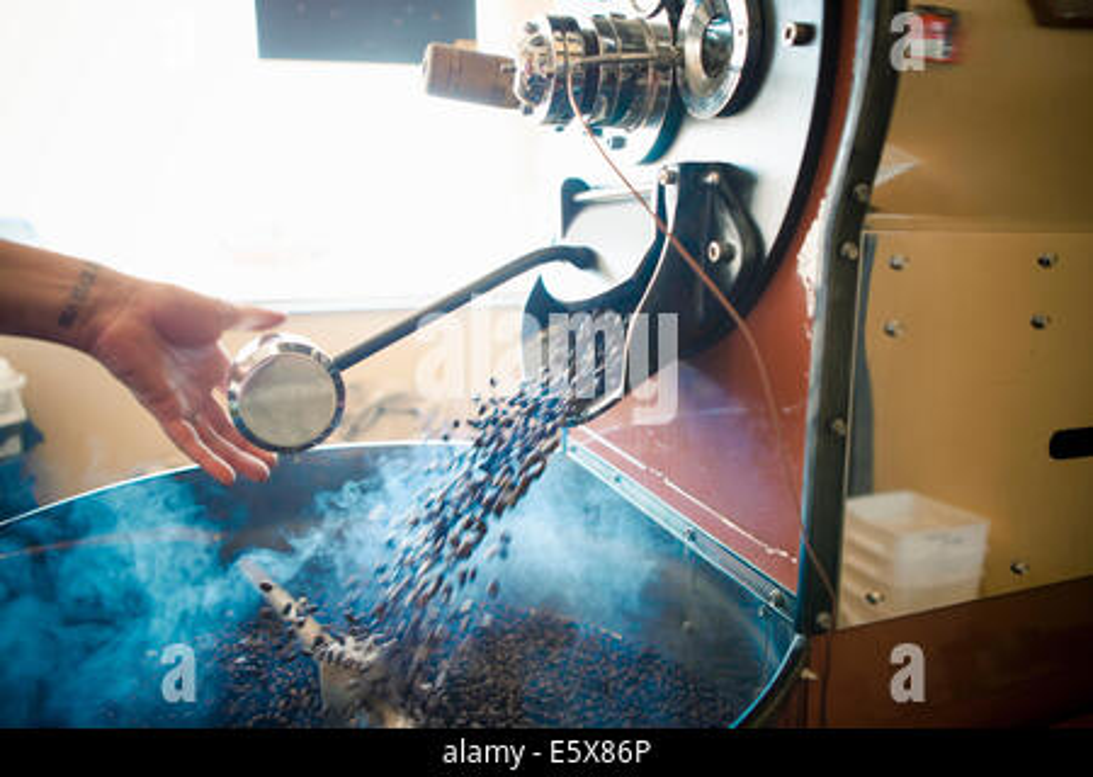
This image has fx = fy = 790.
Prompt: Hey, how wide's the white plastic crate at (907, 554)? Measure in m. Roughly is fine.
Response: Roughly 0.20m.

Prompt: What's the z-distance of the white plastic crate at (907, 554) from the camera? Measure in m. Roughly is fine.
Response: I'd say 1.03m.

